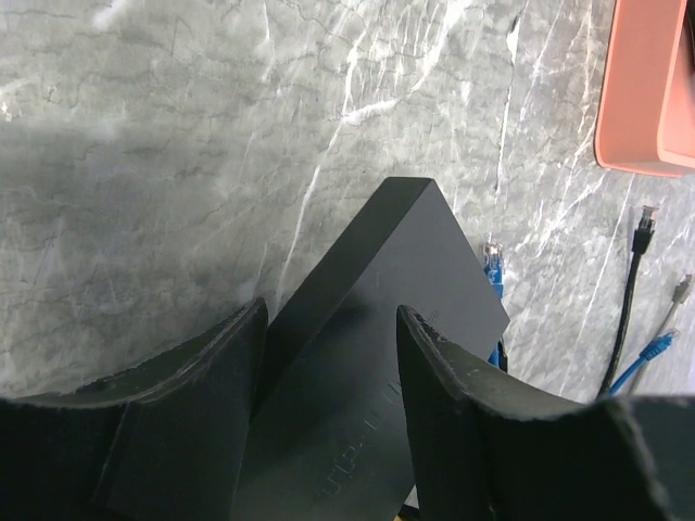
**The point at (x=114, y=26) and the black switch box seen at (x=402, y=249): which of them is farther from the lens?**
It would be the black switch box seen at (x=402, y=249).

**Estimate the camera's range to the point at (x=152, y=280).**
It's about 0.128 meters away.

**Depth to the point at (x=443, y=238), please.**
That's 0.171 meters.

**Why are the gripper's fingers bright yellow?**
They aren't yellow; they're black.

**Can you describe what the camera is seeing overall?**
Two dark gripper fingers reach in from the bottom, around a flat black box lying on a grey, marble-patterned surface. Several network cables with clear plugs lie to the right, some blue, one black and one greyish. Part of a salmon-coloured container shows in the top right corner.

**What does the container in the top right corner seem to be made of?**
Plastic, by the look of it.

